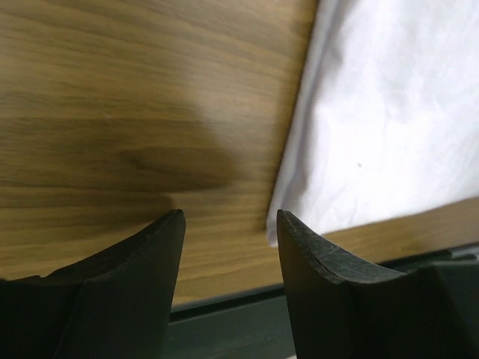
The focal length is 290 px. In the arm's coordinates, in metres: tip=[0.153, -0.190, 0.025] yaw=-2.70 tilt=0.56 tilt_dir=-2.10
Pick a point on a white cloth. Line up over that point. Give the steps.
White cloth: at (383, 143)
Going straight down, the gripper lands at: (217, 199)
Offset right in the picture ≈ 0.103 m
Offset up in the picture ≈ 0.017 m
Picture right, in the arm's axes = (cos(yaw), sin(yaw)) = (cos(-2.70), sin(-2.70)) = (-0.904, -0.427)
Picture up, in the arm's axes = (-sin(yaw), cos(yaw)) = (0.427, -0.904)
Move = offset right · picture right + offset up · picture up = 0.103 · (-0.904, -0.427) + 0.017 · (0.427, -0.904) = (-0.086, -0.059) m
New position = tip + move = (0.153, -0.190) + (-0.086, -0.059) = (0.067, -0.249) m
Distance to move = √((-0.086)² + (-0.059)²) = 0.104 m
Lined up to begin with (within 0.02 m)? 0.104 ≥ 0.02, so no
